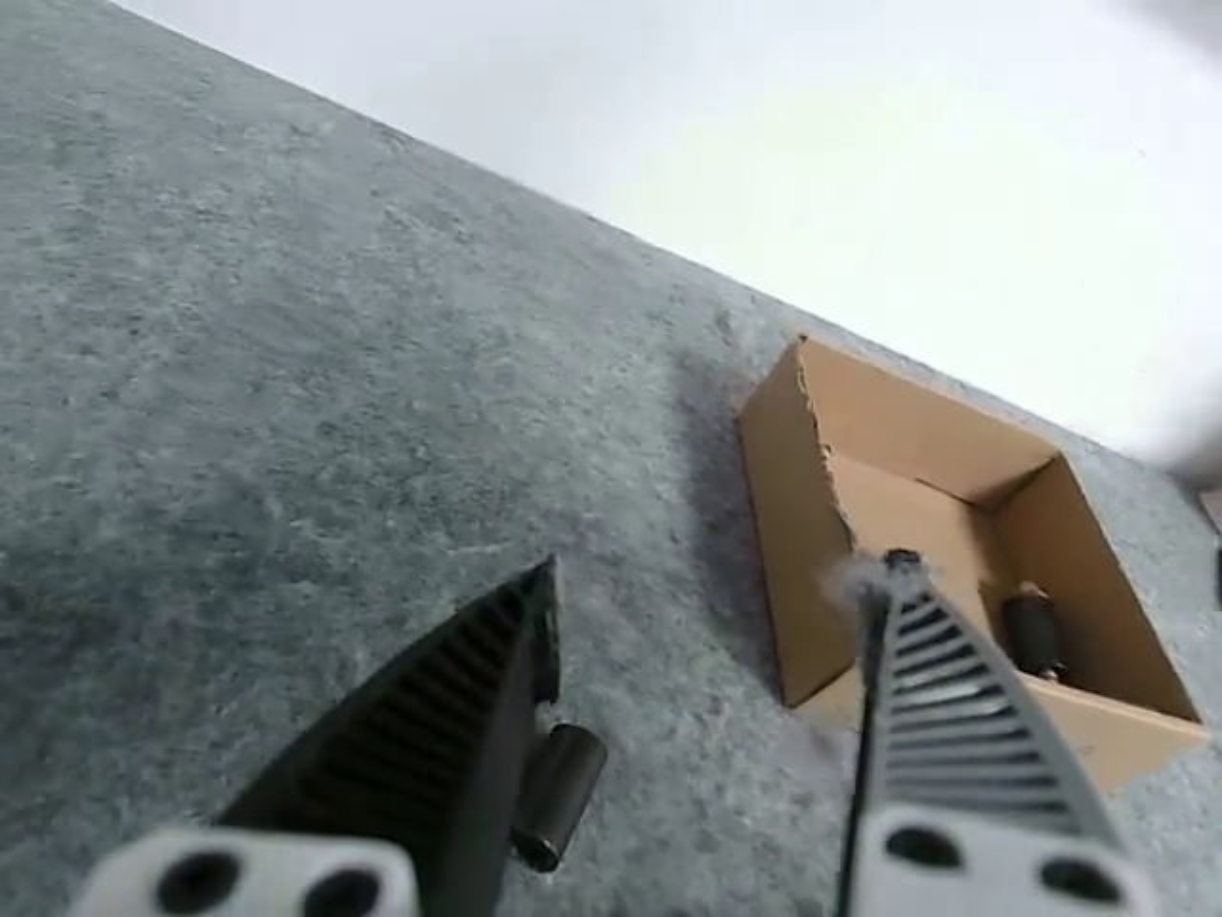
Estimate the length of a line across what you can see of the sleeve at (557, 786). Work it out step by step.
Physical size ~ 3.6 cm
Edges: (527, 863), (581, 727)
Apparent size = sqrt((581 - 527)**2 + (863 - 727)**2) = 146 px
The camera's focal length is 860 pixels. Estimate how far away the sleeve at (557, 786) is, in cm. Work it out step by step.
Depth = focal length * physical size / apparent size = 860 * 3.6 / 146 = 21.2 cm
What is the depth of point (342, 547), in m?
0.251
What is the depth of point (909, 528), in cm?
39.2
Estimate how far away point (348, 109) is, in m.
0.413
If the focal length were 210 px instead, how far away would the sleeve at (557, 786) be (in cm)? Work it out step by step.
Depth = focal length * physical size / apparent size = 210 * 3.6 / 146 = 5.2 cm
